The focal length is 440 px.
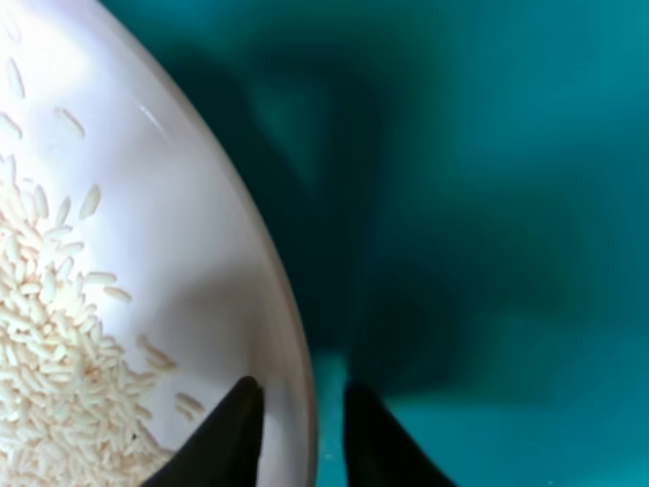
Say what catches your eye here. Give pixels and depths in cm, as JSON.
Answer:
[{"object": "white round plate", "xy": [208, 203], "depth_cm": 8.2}]

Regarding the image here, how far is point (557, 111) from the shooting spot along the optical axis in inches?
3.20

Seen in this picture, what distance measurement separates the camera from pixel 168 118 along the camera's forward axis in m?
0.077

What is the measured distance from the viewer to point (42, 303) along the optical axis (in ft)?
0.301

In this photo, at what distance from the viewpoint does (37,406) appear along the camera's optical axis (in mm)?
97

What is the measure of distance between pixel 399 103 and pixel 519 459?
8.5 centimetres

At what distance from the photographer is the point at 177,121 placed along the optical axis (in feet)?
0.254

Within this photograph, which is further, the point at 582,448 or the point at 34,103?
the point at 582,448

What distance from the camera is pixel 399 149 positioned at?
0.280ft

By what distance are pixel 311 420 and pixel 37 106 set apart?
8.2 centimetres

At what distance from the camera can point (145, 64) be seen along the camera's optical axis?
2.98 inches

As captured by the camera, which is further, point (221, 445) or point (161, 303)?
point (161, 303)

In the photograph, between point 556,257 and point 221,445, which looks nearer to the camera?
point 221,445

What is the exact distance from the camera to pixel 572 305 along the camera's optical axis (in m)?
0.091

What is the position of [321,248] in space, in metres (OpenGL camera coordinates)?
(-0.001, -0.001, -0.092)

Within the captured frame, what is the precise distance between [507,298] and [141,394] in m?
0.083

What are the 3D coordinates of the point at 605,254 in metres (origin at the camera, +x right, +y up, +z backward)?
(0.055, -0.002, -0.088)

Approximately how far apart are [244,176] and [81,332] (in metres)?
0.050
